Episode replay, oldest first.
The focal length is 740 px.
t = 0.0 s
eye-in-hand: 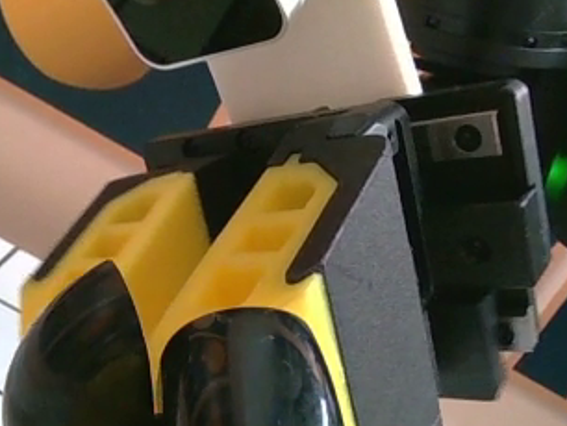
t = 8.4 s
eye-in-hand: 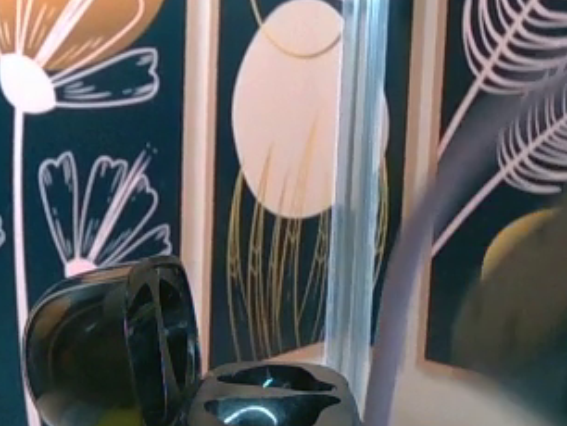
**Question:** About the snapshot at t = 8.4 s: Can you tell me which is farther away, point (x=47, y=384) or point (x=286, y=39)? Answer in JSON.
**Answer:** {"estimate": "point (x=286, y=39)"}

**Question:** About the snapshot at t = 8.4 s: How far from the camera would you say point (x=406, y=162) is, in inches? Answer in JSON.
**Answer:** {"estimate_in": 35.0}

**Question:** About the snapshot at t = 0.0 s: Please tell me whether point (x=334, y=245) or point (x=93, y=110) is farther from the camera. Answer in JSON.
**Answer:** {"estimate": "point (x=93, y=110)"}

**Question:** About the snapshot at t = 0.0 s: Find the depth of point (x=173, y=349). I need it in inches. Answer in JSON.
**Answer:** {"estimate_in": 3.5}

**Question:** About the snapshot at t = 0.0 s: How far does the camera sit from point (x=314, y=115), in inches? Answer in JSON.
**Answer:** {"estimate_in": 6.3}

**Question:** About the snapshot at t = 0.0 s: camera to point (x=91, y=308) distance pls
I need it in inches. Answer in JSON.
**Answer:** {"estimate_in": 4.4}

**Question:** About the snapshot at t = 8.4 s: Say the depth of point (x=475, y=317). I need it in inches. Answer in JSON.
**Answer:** {"estimate_in": 7.9}

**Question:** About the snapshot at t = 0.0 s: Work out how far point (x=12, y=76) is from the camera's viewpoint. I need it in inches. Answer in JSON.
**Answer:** {"estimate_in": 27.2}

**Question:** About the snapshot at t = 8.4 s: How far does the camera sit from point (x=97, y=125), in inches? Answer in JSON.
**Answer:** {"estimate_in": 24.8}

